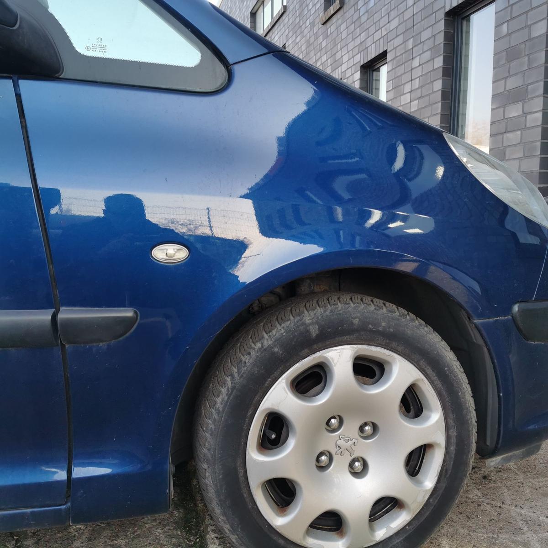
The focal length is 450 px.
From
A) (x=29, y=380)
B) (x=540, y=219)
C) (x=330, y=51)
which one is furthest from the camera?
(x=330, y=51)

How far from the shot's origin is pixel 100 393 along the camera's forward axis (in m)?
1.04

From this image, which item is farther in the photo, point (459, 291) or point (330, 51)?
point (330, 51)

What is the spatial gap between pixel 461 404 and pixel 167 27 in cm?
125

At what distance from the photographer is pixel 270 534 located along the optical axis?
1.15 meters

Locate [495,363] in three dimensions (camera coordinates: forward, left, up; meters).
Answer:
(1.30, -0.64, -0.26)

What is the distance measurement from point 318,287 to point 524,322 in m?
0.60

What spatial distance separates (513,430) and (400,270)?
63 centimetres

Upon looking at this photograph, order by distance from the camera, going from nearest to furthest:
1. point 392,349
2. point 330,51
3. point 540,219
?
point 392,349 → point 540,219 → point 330,51

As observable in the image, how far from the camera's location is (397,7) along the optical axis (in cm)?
600

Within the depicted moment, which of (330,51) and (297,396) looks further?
(330,51)

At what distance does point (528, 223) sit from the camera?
135 centimetres

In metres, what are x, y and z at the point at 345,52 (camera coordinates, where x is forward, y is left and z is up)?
(7.65, -1.20, 3.74)

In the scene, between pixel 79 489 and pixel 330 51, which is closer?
pixel 79 489

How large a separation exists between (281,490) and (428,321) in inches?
26.7

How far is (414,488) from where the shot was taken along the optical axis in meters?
1.22

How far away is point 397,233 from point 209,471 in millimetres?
759

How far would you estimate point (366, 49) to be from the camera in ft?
22.6

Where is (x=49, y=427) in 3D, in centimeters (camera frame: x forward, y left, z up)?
(102, 51, -35)

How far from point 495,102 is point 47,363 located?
15.6 ft

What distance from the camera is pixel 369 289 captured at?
144cm

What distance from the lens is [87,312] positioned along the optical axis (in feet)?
3.28

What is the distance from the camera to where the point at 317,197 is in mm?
1105
